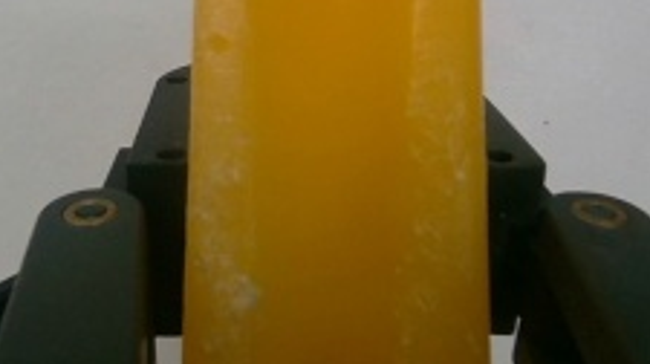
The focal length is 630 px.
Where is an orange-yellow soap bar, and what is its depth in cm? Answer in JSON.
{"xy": [339, 299], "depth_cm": 7.0}
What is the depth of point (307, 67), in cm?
7.3
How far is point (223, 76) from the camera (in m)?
0.075
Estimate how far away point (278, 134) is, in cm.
7.2
